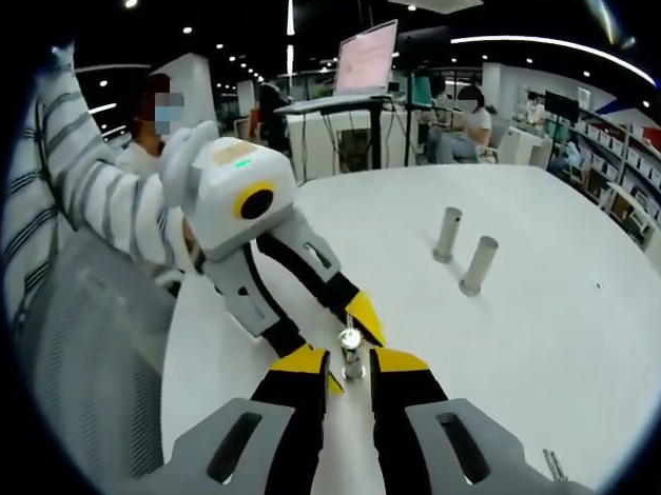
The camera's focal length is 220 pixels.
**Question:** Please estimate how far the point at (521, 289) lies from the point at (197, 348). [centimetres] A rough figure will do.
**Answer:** 36 cm

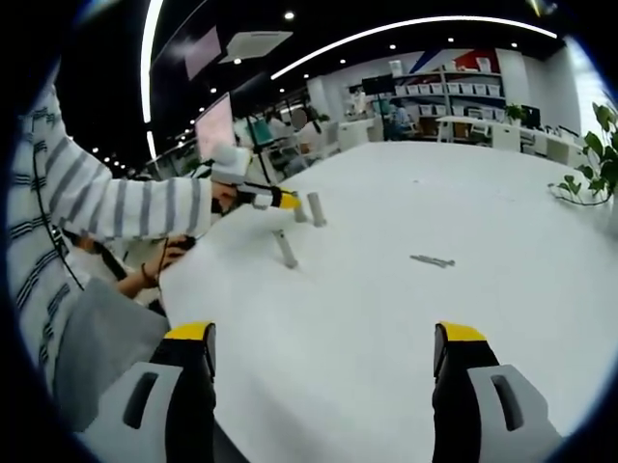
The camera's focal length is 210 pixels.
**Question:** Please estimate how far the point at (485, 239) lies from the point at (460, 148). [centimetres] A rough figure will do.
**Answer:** 70 cm

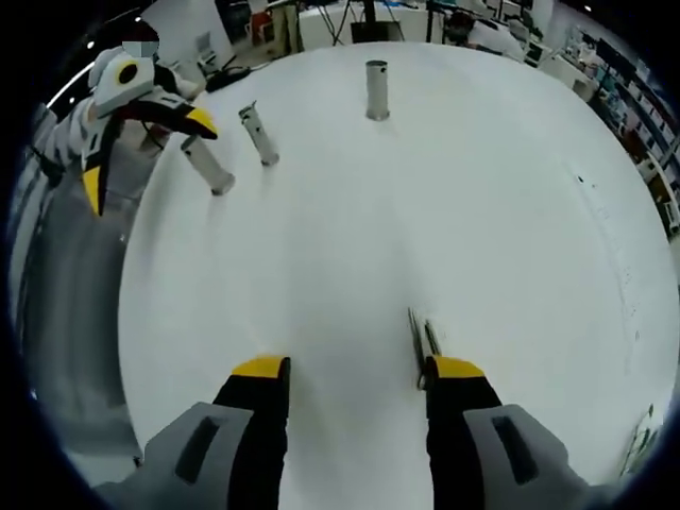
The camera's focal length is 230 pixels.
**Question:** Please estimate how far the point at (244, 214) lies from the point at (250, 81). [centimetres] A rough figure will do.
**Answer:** 35 cm

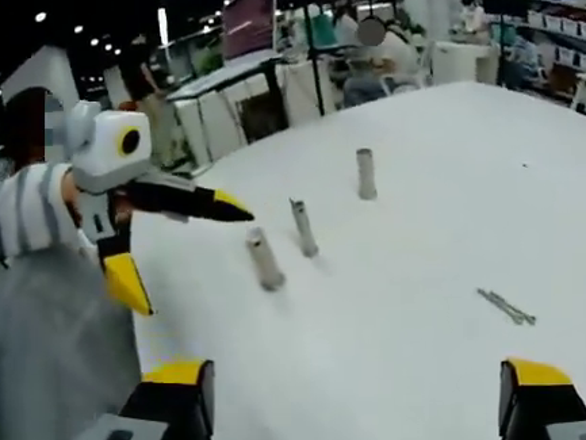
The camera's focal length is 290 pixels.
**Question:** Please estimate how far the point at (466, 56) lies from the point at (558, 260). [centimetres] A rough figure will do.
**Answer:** 347 cm

